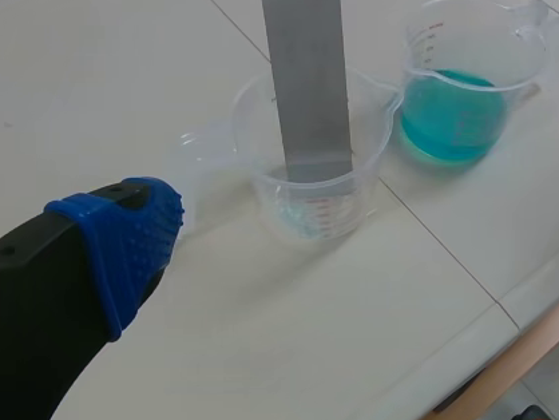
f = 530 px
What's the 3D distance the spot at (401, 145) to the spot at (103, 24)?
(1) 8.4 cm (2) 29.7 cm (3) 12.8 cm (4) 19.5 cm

2

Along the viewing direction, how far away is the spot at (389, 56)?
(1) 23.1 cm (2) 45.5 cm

2

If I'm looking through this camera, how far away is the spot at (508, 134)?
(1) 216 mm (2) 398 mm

2

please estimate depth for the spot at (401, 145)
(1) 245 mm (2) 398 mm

2

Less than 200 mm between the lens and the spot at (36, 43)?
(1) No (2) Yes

1

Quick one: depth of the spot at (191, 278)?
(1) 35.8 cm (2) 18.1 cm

1

